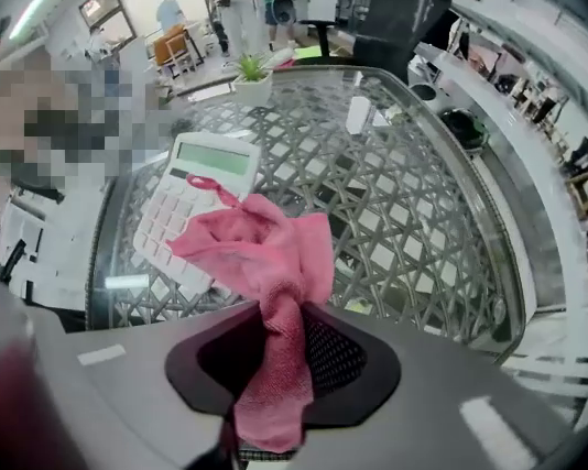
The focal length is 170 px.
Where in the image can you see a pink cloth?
(261, 265)

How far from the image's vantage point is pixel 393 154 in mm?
210

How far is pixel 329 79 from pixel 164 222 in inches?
16.45

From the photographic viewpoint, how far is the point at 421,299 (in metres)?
0.15

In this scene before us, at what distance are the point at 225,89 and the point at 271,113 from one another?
0.17 metres

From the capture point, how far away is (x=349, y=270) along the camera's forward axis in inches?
6.44

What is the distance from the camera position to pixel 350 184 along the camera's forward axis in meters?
0.20

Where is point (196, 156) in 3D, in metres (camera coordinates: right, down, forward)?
(-0.106, -0.085, 0.152)

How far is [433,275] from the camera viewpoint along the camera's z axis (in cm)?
15.7

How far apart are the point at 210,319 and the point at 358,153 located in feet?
0.81

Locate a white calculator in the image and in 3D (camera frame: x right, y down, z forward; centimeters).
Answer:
(195,206), at (-9.9, -2.8, 14.8)

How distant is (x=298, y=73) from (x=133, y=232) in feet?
1.49

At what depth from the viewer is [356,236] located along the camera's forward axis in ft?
0.57

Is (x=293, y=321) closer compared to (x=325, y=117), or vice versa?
(x=293, y=321)

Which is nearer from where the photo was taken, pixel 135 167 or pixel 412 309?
pixel 412 309

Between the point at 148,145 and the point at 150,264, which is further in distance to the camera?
the point at 148,145

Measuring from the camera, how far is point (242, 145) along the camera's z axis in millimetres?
141

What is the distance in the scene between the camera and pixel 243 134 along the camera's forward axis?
8.83 inches

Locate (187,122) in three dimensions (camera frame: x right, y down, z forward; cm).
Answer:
(-20.5, -21.7, 24.3)
